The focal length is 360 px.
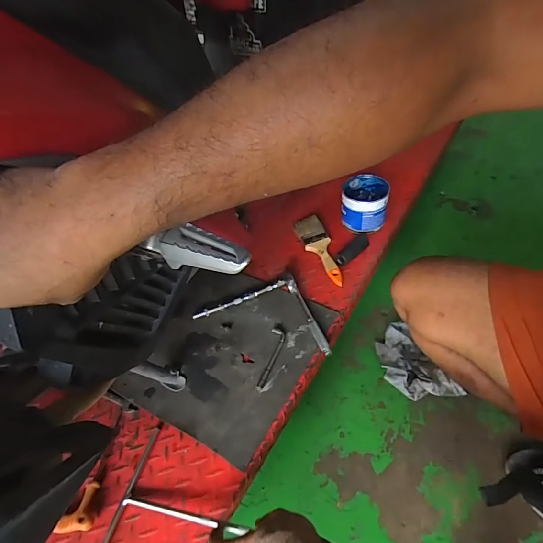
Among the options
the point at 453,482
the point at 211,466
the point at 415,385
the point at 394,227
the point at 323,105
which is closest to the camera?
the point at 323,105

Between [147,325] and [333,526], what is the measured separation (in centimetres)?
45.7

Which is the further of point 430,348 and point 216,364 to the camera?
point 216,364

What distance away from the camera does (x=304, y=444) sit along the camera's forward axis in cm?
67.2

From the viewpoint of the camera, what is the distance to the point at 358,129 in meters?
0.198

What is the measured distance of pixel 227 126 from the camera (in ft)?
0.630

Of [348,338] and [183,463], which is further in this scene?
[348,338]

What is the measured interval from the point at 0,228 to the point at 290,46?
0.595ft

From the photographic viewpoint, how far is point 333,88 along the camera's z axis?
18.6 centimetres

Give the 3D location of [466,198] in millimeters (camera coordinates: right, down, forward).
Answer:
(595, -223, 1097)

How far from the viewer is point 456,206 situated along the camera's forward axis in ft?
3.498

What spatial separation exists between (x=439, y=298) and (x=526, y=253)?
2.027 ft

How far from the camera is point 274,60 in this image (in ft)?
0.633

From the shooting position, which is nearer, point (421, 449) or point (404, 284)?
point (404, 284)

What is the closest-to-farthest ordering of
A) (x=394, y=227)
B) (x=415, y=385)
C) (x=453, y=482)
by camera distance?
(x=453, y=482) < (x=415, y=385) < (x=394, y=227)

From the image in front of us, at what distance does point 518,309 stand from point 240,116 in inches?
16.79

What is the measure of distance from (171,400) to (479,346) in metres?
0.479

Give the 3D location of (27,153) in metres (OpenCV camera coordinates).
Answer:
(-0.145, -0.070, 0.222)

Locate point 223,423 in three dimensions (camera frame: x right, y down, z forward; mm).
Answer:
(-75, 241, 574)

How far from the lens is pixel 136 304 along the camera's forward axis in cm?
40.1

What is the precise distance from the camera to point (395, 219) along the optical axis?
810 mm

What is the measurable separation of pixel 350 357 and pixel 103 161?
0.694 meters

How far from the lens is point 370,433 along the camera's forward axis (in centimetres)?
67.5
